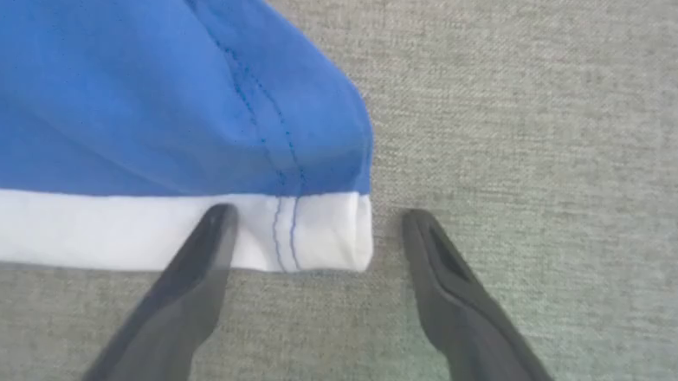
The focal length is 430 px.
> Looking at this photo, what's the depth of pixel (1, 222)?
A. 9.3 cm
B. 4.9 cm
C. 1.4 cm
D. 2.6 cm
A. 9.3 cm
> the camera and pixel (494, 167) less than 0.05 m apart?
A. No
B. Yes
A. No
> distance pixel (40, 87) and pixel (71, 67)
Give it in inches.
0.3 in.
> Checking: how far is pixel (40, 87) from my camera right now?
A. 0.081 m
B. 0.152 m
A. 0.081 m
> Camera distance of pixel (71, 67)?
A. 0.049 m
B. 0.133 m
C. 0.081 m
C. 0.081 m
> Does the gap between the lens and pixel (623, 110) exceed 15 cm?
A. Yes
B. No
B. No
